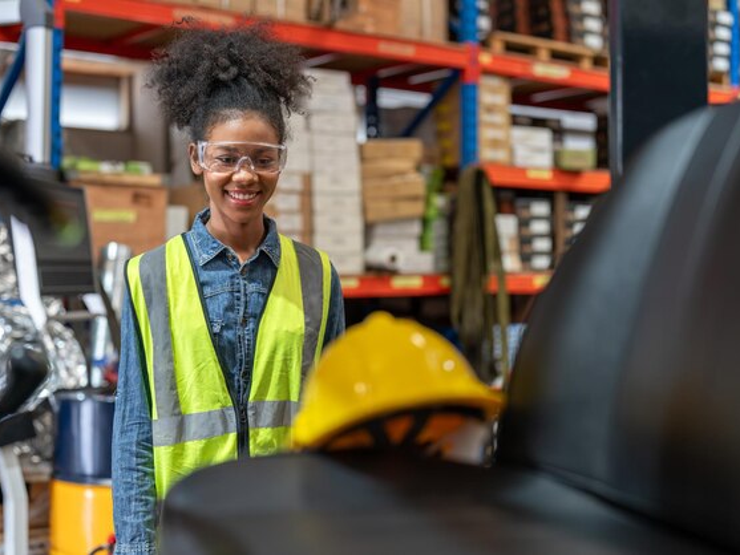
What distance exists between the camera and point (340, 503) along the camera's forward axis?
83 centimetres

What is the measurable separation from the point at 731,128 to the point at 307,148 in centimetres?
343

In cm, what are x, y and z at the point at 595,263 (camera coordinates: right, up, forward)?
(24, 2, 105)

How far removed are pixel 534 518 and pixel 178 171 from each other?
373cm

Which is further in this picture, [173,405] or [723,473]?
[173,405]

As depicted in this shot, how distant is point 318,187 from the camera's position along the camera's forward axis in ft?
14.3

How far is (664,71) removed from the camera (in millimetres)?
1456

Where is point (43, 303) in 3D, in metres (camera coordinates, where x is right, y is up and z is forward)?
(-0.97, -0.08, 2.89)

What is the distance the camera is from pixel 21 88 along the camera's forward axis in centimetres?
468

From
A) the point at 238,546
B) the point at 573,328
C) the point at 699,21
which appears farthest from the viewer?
the point at 699,21

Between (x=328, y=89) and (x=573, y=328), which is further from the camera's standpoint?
(x=328, y=89)

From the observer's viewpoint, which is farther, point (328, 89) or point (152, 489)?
point (328, 89)

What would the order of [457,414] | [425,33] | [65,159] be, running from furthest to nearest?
1. [425,33]
2. [65,159]
3. [457,414]

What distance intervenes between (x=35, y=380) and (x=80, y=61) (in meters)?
4.20

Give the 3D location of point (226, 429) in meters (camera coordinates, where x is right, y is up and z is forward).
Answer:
(-0.25, -0.27, 1.71)

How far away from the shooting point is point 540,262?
534 cm

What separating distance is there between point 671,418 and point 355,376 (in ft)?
0.98

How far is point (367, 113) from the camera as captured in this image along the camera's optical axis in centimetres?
561

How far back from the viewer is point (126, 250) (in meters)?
3.52

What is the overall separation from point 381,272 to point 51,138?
71.2 inches

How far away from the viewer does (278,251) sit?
1.83m

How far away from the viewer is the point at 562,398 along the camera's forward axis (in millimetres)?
1003

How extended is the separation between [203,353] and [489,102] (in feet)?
11.8
